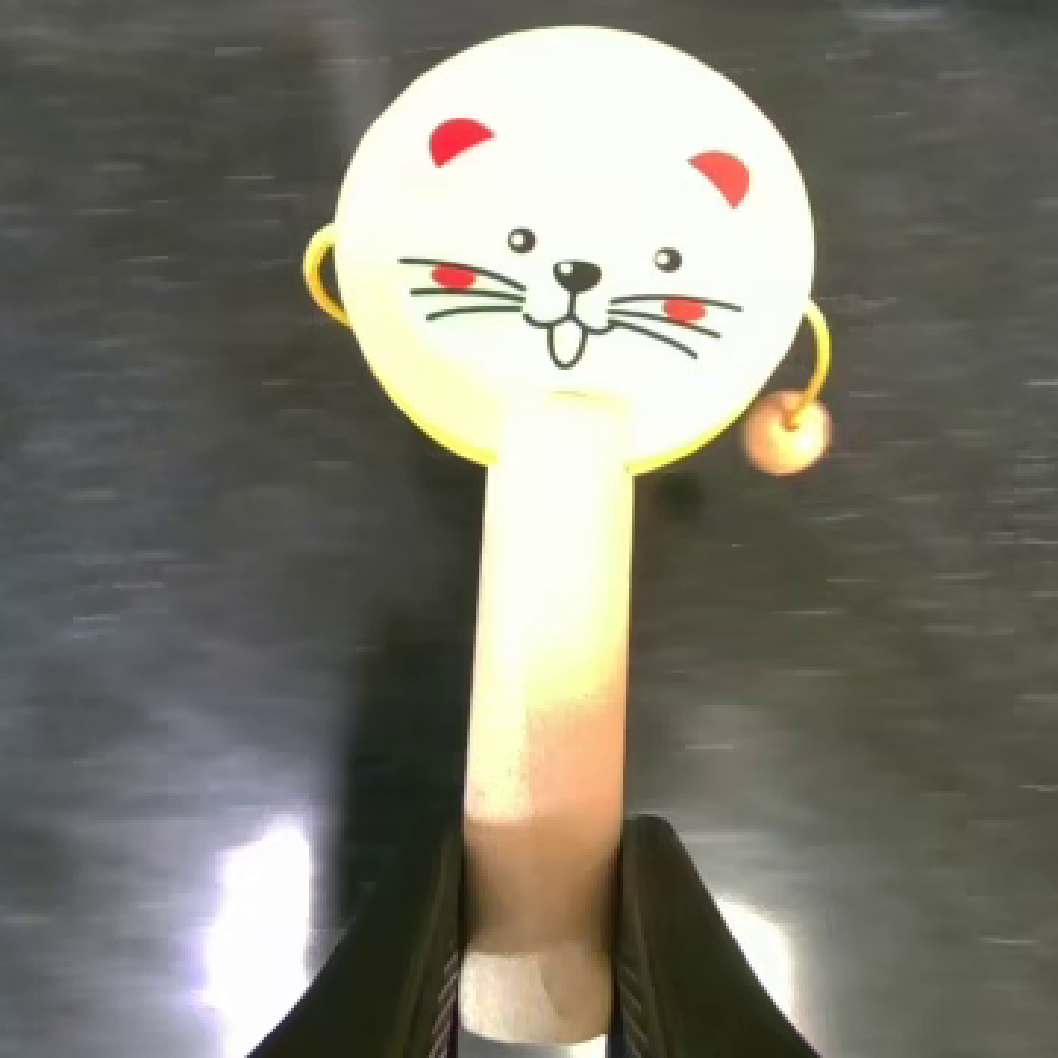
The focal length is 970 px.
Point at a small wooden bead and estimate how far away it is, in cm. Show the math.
Pixel: (783, 445)
Endpoints: (745, 433), (830, 433)
Apparent size = 830 - 745 = 85 px
Physical size ≈ 1.5 cm
Distance from the camera = focal length * physical size / apparent size = 970 * 1.5 / 85 = 17.1 cm
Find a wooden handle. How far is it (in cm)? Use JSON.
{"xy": [559, 486], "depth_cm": 9.3}
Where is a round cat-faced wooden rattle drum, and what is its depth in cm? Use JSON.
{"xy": [565, 236], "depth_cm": 9.9}
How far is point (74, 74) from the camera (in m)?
0.169
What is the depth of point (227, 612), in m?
0.162
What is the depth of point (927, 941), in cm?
16.5
